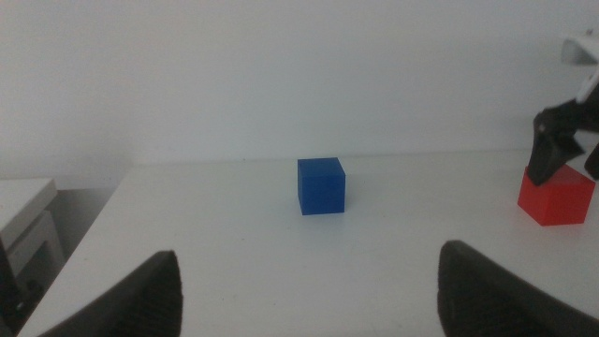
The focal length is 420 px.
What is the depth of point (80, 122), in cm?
62.3
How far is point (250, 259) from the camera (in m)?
0.431
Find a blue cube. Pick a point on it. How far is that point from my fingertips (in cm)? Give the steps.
Where the fingertips would meet: pixel (317, 272), depth ≈ 11.9 cm
Blue cube: pixel (321, 174), depth ≈ 48.6 cm
Ahead = object depth − fingertip depth = 48.6 − 11.9 = 36.7 cm
Right of the fingertips ≈ 1.6 cm
Down from the fingertips ≈ -2.4 cm
Distance = √(ahead² + right² + down²) = √(36.7² + 1.6² + (-2.4)²) = 36.8 cm
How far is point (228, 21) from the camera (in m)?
0.573
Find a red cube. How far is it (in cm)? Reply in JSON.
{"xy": [554, 201], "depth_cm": 45.6}
